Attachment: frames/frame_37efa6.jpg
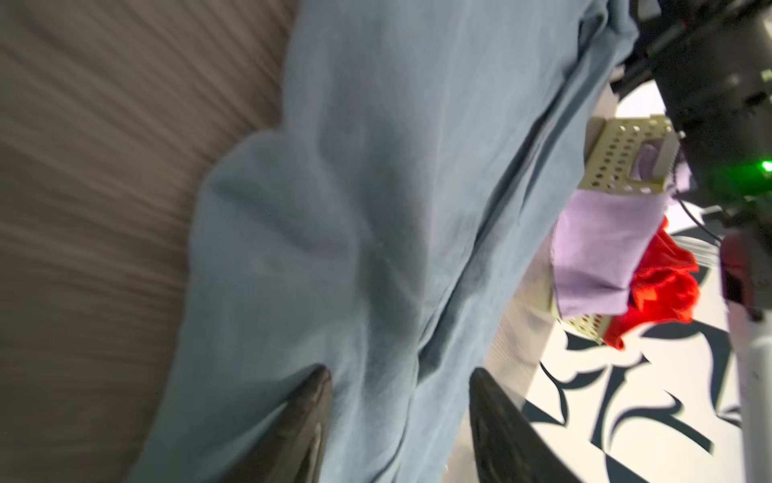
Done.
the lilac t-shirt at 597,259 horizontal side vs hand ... right
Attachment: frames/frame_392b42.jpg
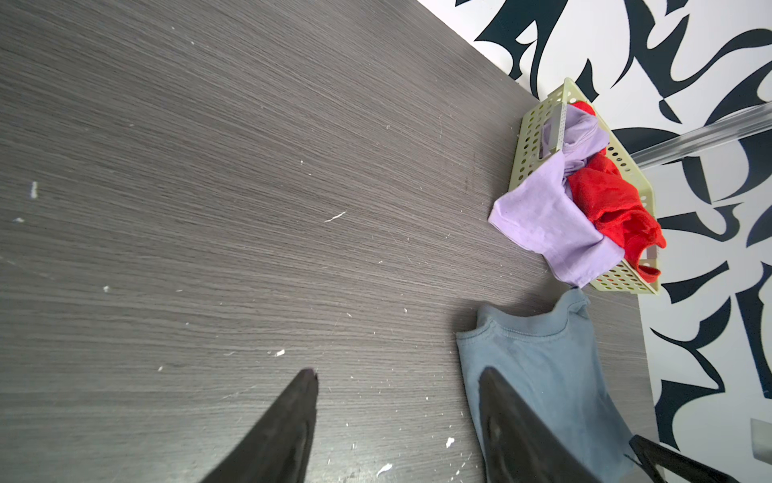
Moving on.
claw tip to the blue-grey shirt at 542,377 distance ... 34.1 centimetres
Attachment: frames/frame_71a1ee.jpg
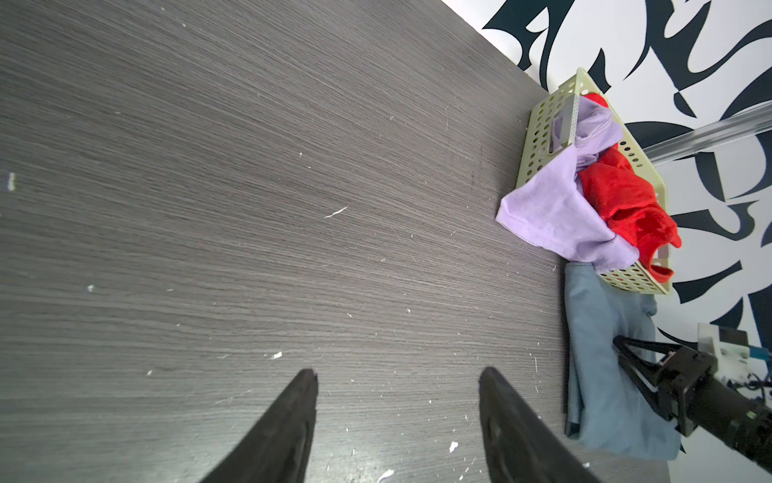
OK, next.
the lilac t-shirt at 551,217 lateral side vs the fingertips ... right
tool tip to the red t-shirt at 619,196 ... 35.7 centimetres
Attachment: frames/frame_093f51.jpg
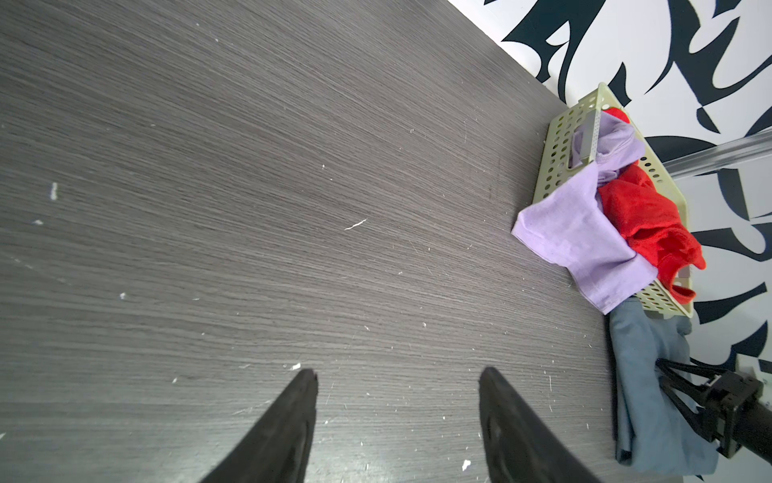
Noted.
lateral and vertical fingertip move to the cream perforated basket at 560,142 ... right by 25.3 centimetres and up by 1.8 centimetres
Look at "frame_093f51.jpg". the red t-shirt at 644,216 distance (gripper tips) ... 36.3 centimetres
